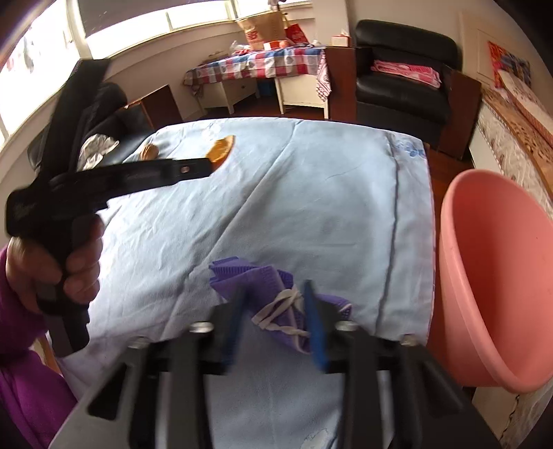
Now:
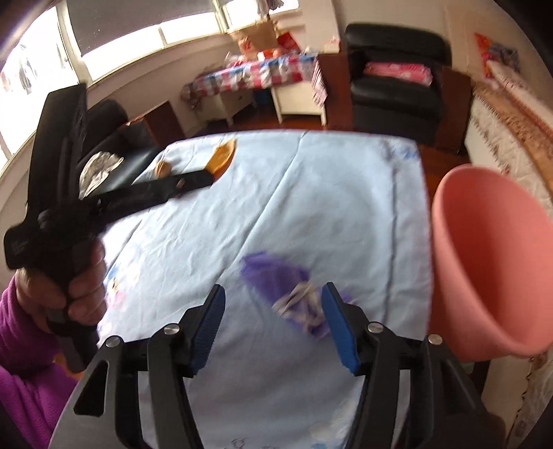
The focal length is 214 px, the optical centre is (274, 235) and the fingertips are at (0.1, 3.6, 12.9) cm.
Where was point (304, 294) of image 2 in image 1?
[289, 304]
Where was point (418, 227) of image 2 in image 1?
[420, 235]
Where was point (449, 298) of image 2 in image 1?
[451, 319]
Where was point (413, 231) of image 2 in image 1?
[415, 239]
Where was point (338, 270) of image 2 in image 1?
[324, 277]
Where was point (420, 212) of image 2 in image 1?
[424, 217]
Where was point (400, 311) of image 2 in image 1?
[394, 333]
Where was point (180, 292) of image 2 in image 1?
[147, 288]
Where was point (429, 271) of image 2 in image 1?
[431, 289]
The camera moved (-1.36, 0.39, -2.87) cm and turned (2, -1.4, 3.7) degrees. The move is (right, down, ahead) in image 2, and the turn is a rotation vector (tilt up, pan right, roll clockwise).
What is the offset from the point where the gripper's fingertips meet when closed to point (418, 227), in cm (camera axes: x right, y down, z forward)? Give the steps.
Same point in image 1: (420, 235)
Lens distortion: too large to triangulate
Estimated depth ~ 16.8 cm
Right of the camera ~ 13.5 cm
Down from the camera ~ -0.7 cm
From the fingertips = (right, down, depth) - fingertips = (13.5, -0.7, 16.8) - (0.1, 3.6, 12.9) = (13.4, -4.3, 3.9) cm
Between the fingers? no
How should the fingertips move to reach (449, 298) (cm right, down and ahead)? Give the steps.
Same point in image 1: (451, 319)
Lens distortion: too large to triangulate
Estimated depth ~ 12.1 cm
Right of the camera ~ 13.9 cm
Down from the camera ~ 5.0 cm
From the fingertips = (right, down, depth) - fingertips = (13.9, 5.0, 12.1) - (0.1, 3.6, 12.9) = (13.8, 1.4, -0.8) cm
Between the fingers? no
